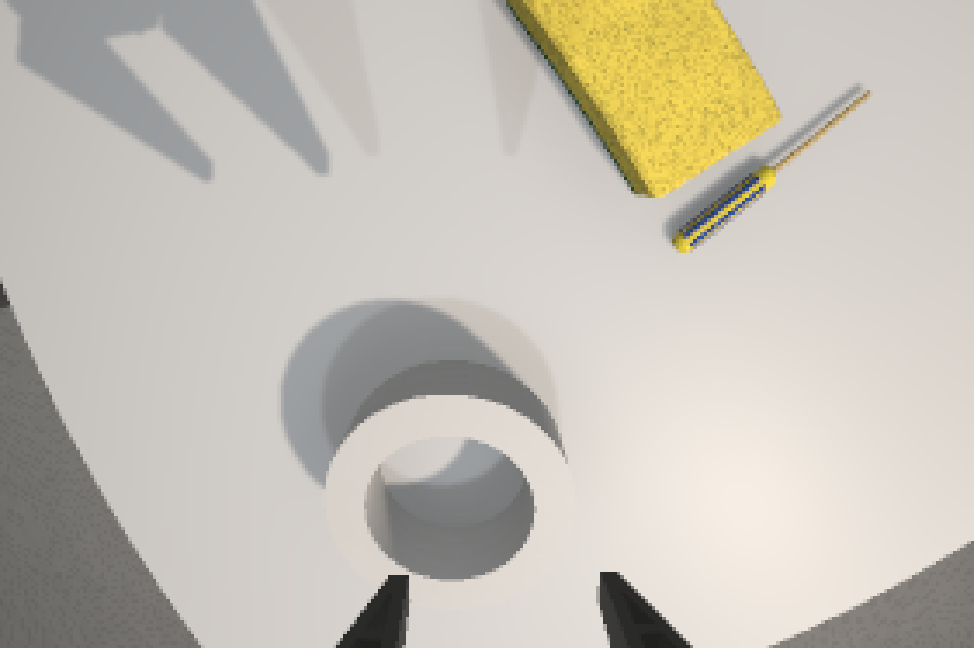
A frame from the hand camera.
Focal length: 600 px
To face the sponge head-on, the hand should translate 62 millimeters right and 156 millimeters up.
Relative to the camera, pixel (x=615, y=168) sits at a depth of 264 millimeters.
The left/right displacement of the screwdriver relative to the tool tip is 120 millimeters right.
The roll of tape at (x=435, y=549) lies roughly 161 millimeters from the fingertips.
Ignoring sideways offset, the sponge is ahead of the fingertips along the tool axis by 116 millimeters.
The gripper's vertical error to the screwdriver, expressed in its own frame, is 102 millimeters up.
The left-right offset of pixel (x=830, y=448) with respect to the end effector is 201 millimeters right.
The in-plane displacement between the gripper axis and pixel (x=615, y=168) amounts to 59 millimeters right and 110 millimeters up.
